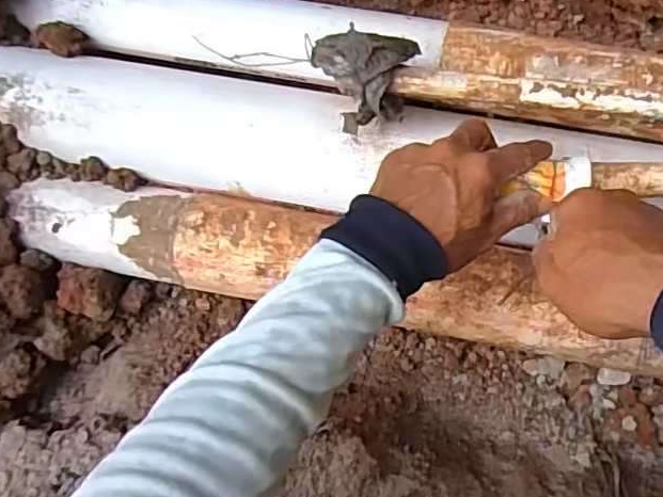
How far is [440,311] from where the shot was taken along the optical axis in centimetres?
55.8

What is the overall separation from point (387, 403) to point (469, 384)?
83 mm

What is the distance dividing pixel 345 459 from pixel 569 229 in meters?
0.293

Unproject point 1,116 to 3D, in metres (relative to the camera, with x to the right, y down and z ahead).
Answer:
(-0.294, -0.123, 0.648)

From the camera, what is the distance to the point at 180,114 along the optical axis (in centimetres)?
60.3

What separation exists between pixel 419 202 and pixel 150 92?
12.49 inches

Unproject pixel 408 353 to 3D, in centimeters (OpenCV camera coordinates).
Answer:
(8.1, 10.4, 64.7)

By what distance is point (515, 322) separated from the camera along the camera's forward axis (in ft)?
1.771

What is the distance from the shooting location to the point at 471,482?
534 mm

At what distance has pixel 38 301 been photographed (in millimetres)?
642

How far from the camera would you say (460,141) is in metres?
0.429

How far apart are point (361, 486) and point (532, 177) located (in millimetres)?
277

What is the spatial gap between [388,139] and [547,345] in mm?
226

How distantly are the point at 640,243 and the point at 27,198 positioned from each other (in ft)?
1.822

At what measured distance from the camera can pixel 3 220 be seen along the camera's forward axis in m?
0.649

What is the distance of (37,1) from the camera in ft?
2.140

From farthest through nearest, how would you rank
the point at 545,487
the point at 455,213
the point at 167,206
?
the point at 167,206 → the point at 545,487 → the point at 455,213

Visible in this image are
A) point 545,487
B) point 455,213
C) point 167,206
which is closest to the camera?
point 455,213

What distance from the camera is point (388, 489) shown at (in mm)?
523

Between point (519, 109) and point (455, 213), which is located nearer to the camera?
point (455, 213)

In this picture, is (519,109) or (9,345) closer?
(519,109)

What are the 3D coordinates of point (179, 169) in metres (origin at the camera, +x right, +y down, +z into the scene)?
(-0.133, -0.075, 0.626)
